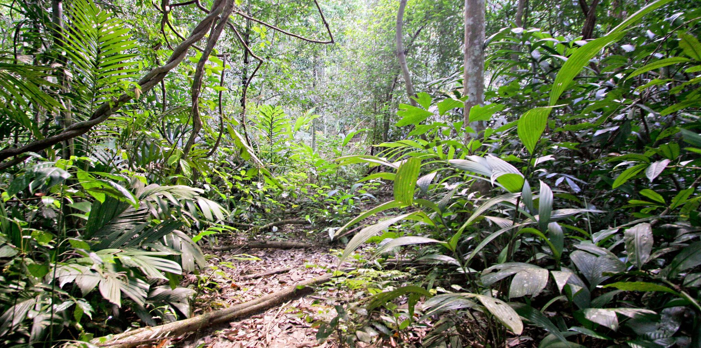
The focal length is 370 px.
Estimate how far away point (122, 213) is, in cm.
309.8
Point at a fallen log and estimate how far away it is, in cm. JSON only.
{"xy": [266, 245], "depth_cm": 470.8}
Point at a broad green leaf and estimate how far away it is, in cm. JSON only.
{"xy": [374, 231], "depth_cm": 182.2}
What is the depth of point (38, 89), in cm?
250.3
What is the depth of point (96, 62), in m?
3.058
